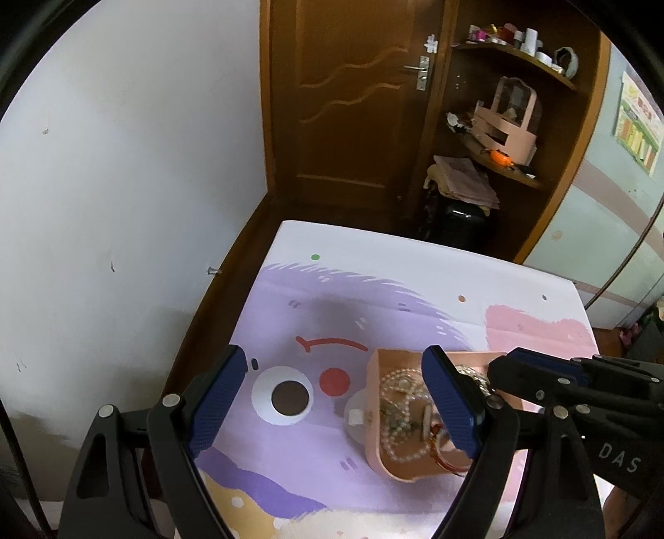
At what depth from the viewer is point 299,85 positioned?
3.284 ft

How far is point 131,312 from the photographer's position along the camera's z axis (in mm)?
569

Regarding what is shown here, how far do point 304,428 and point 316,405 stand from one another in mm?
28

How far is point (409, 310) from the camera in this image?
1.061ft

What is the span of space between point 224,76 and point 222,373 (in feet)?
3.596

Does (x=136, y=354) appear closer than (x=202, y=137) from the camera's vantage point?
Yes

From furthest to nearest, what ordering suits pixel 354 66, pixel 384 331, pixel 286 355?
pixel 354 66, pixel 384 331, pixel 286 355

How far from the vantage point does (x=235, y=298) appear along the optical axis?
3.602 feet

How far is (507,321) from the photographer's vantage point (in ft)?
1.043

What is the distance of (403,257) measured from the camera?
0.385 m

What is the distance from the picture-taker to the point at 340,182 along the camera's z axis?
1.424m

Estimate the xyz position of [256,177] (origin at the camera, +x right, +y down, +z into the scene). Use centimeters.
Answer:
(-41.0, -57.9, 129.2)

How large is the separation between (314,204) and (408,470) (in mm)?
1560

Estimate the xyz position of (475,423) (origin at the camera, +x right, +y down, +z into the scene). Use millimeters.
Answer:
(45, 44, 61)

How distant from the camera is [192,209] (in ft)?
2.627

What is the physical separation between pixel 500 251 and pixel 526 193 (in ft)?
0.936

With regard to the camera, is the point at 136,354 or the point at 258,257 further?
the point at 258,257

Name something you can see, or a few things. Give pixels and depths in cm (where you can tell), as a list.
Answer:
- black bin (457,224): 100.9 cm
- pink open box (376,418): 19.3 cm
- corner shelf (522,178): 62.3 cm
- pearl necklace (396,389)
- table (373,290): 34.0 cm
- brown door (353,103): 104.8 cm
